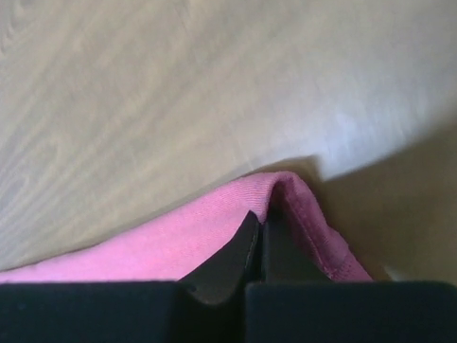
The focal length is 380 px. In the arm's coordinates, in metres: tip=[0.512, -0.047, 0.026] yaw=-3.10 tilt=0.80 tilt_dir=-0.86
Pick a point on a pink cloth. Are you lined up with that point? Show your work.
Pink cloth: at (167, 246)
Spot straight below the gripper: (272, 212)
Offset right in the picture ~ -0.064 m
Offset up in the picture ~ -0.031 m
Picture right, in the arm's axes = (cos(yaw), sin(yaw)) = (cos(-3.10), sin(-3.10)) = (-0.999, -0.042)
Picture up, in the arm's axes = (-sin(yaw), cos(yaw)) = (0.042, -0.999)
Move = offset right * picture right + offset up * picture up = -0.064 * (-0.999, -0.042) + (-0.031) * (0.042, -0.999) = (0.063, 0.034) m
New position = tip + move = (0.512, -0.047) + (0.063, 0.034) = (0.575, -0.013) m
Length of the move = sqrt(0.063**2 + 0.034**2) = 0.072 m
Lined up (within 0.02 m)? 0.072 >= 0.02, so no
